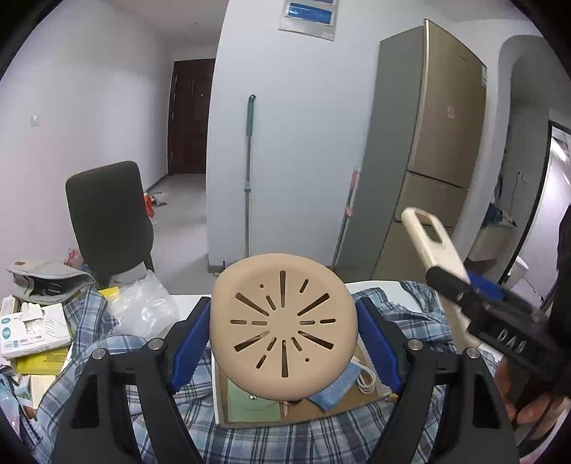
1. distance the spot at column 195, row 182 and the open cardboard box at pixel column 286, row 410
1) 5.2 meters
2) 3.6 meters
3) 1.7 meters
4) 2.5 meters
2)
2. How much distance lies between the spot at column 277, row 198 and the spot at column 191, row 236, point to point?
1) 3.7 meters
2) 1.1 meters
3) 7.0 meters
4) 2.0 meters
2)
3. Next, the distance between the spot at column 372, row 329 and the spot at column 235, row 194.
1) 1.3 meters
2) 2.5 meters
1)
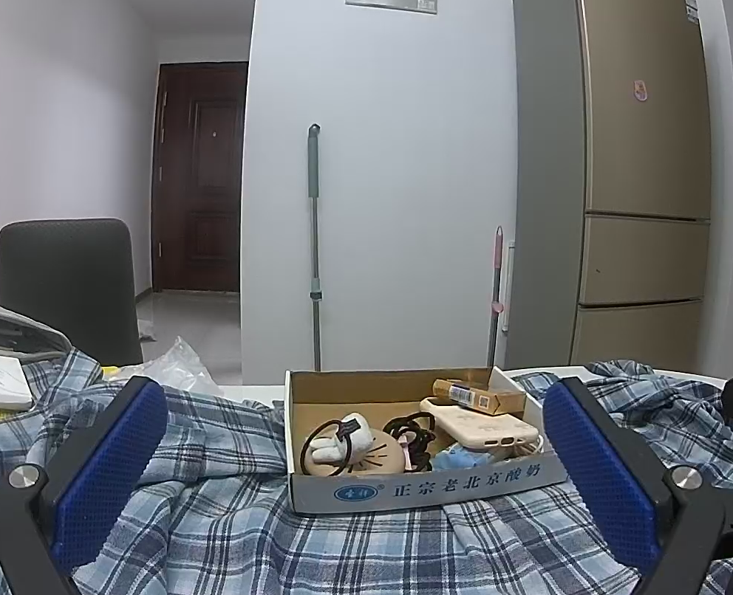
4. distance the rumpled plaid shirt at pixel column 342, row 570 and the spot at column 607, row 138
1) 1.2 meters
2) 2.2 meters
1)
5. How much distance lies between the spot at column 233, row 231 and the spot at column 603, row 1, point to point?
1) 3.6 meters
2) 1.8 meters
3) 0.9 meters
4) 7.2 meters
1)
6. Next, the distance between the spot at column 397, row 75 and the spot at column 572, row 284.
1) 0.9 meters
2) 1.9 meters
1)
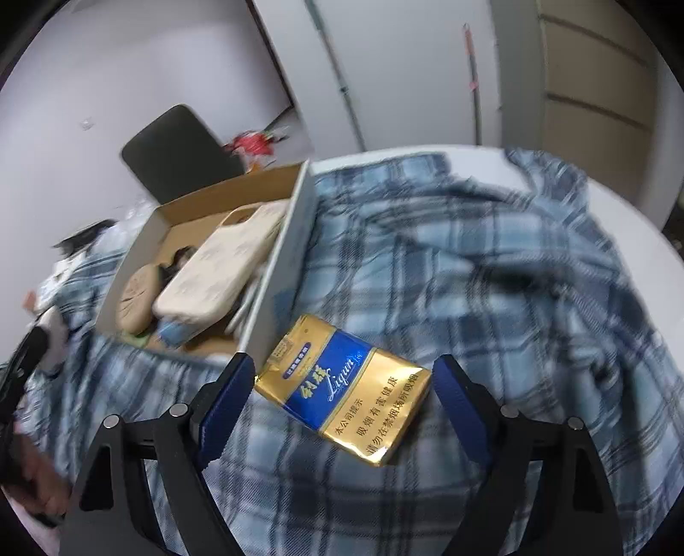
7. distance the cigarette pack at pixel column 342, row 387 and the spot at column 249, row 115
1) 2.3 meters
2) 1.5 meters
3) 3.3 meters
3)
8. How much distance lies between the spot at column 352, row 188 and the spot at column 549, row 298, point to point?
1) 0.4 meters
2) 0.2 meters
2)
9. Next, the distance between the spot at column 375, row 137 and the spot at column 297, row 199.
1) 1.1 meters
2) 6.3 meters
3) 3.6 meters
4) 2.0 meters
1)
